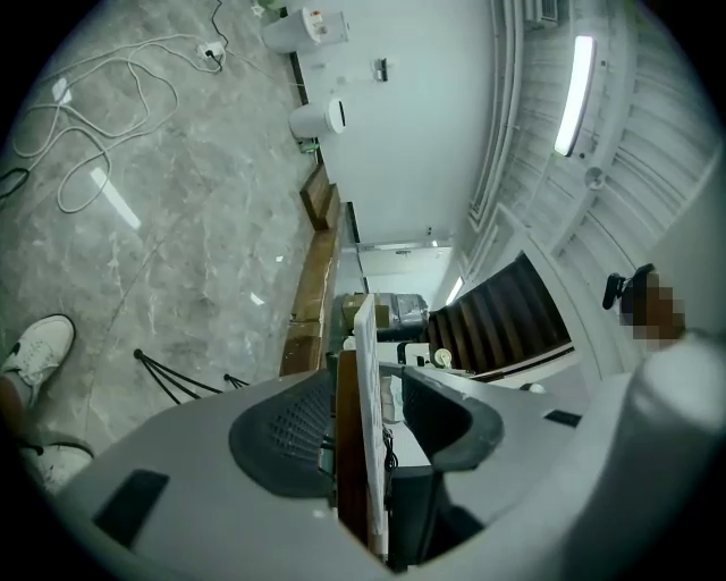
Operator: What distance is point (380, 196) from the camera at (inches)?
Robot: It's about 102.9 in away.
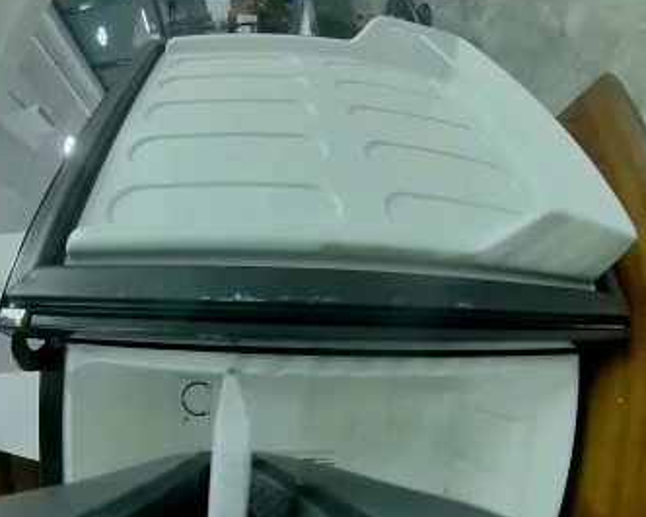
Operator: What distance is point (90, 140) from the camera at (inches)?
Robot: It's about 7.0 in away.
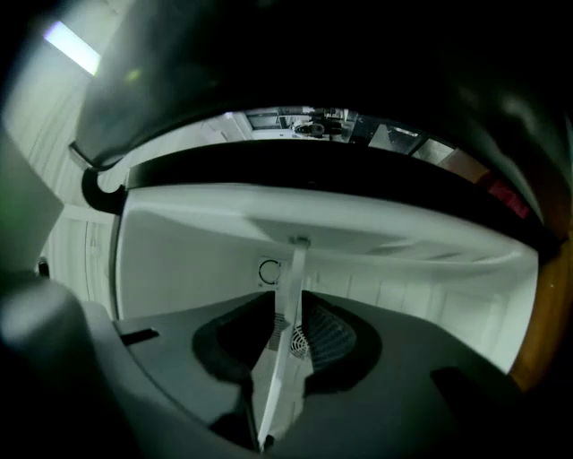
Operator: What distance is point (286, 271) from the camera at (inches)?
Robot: It's about 10.0 in away.
